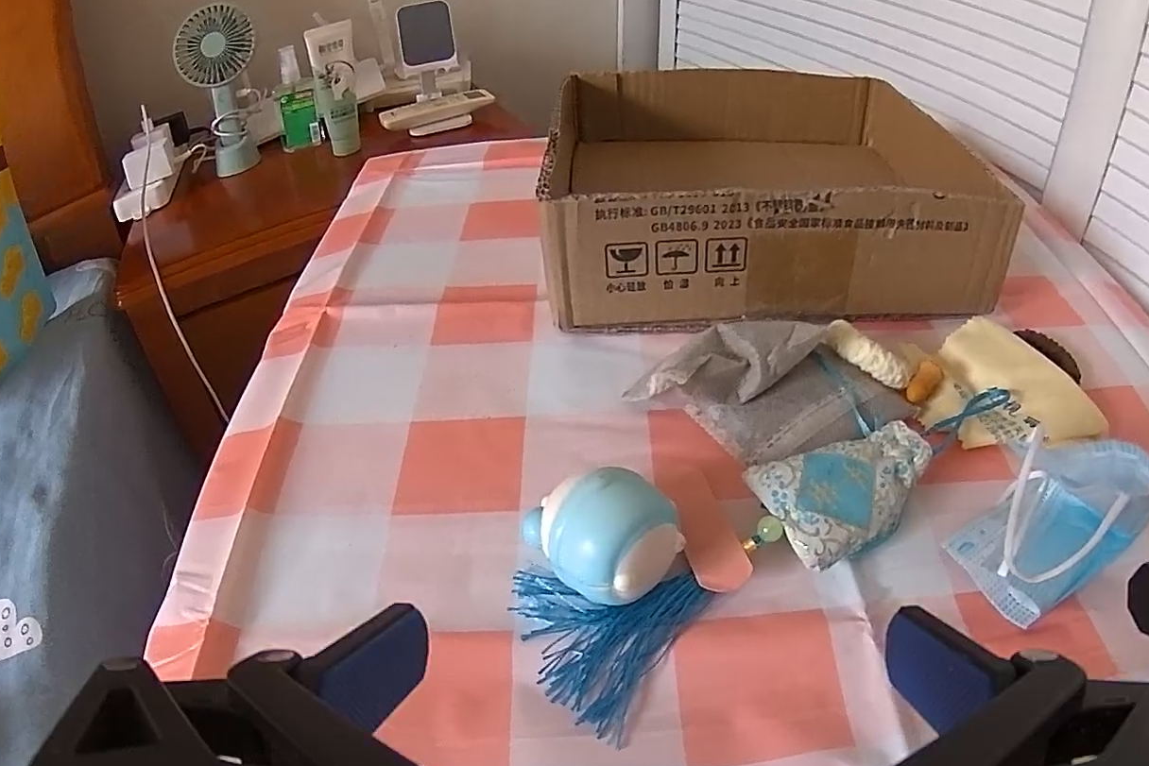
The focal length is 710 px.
**Question:** Would shoving the yellow cloth at pixel (x=1026, y=383) leftward bring it closer to the middle of the picture?
**Answer:** Yes

**Question:** If a visual-servo error is the patterned blue sachet at pixel (x=842, y=496)'s pixel position minus the blue tassel's, does the x part of that error point right or left?
**Answer:** Right

**Question:** If each half of the frame held a separate inventory, which half's inventory, left or right, would be missing the grey pouch?
**Answer:** Left

